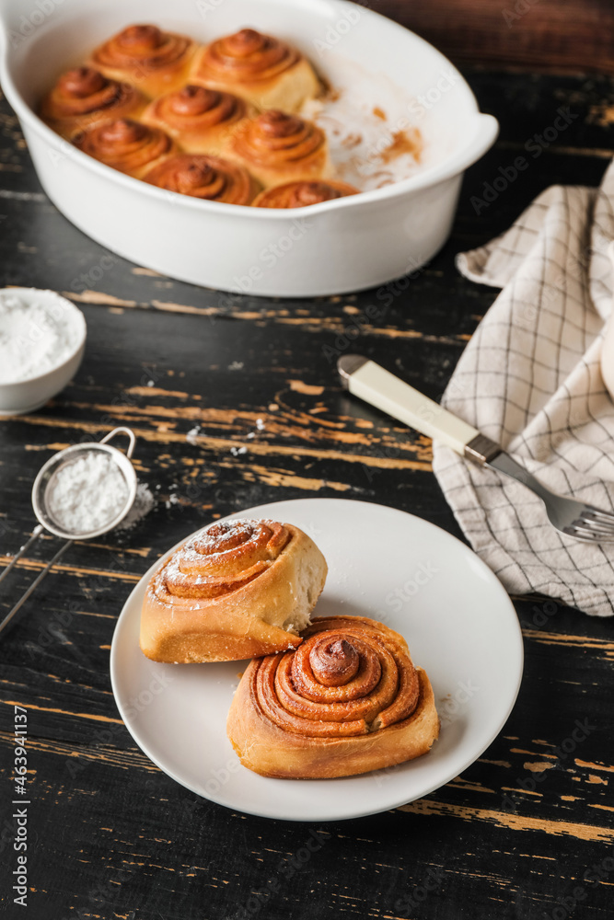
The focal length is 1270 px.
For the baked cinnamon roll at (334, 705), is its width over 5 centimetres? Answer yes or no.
yes
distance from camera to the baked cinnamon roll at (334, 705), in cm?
57.1
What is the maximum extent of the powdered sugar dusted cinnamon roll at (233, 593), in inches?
3.7
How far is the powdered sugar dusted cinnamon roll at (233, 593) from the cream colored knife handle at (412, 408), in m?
0.204
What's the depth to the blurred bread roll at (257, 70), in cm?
93.3
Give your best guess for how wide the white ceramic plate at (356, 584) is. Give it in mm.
192
